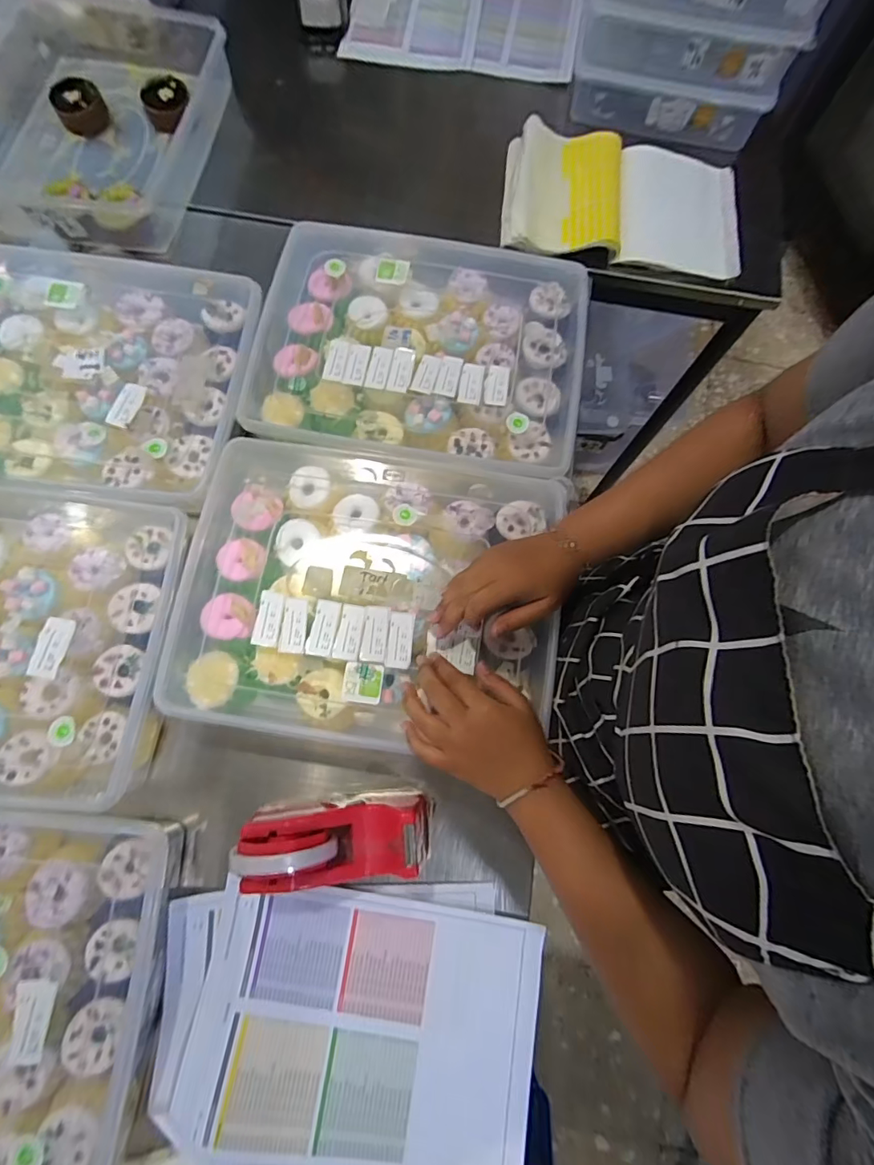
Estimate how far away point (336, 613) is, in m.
0.464
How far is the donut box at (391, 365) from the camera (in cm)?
56.9
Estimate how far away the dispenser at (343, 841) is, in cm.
43.0
